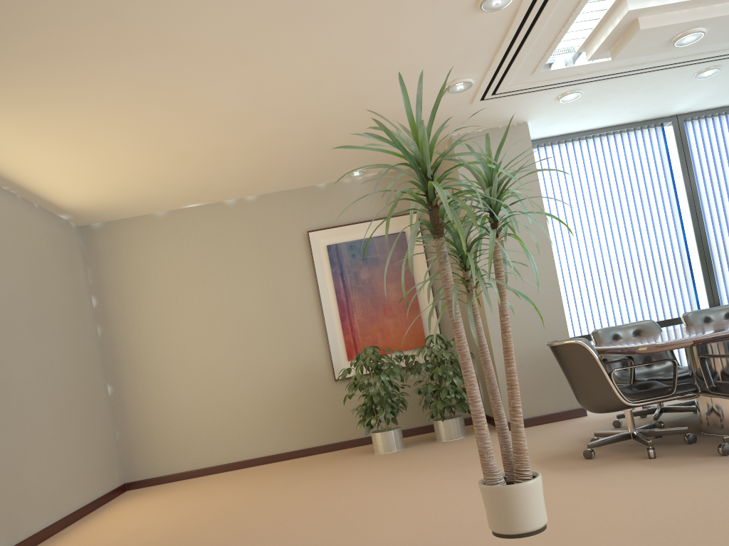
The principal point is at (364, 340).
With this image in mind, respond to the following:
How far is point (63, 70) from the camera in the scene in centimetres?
381

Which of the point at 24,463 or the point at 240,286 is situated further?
the point at 240,286

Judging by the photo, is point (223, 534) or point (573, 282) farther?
point (573, 282)

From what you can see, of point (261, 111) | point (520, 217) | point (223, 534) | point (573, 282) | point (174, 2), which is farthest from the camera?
point (573, 282)

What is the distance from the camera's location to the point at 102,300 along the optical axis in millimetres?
7106

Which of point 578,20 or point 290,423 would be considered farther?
point 290,423

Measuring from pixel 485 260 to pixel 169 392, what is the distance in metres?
3.78

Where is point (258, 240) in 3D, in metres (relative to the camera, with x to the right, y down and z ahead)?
(-1.21, -1.14, 7.19)

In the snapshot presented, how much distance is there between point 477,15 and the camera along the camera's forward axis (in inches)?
161

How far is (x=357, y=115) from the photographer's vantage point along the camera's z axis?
17.7 ft

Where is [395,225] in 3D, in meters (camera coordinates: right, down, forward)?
(0.36, -1.31, 7.22)

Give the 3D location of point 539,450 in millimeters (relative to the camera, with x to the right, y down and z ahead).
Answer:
(1405, 887, 5025)

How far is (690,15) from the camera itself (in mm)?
4319

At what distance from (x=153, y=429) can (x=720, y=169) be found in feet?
23.4

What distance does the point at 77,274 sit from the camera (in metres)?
6.82

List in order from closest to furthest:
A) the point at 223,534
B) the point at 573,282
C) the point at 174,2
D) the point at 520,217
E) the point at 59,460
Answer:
1. the point at 174,2
2. the point at 223,534
3. the point at 59,460
4. the point at 520,217
5. the point at 573,282

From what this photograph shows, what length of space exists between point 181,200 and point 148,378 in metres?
2.03

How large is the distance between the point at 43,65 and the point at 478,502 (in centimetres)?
368

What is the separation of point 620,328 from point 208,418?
4.42 m

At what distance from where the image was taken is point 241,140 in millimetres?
5456

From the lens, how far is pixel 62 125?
14.9 feet

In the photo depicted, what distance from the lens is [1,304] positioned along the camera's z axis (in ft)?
16.8

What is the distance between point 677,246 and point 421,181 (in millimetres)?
5766
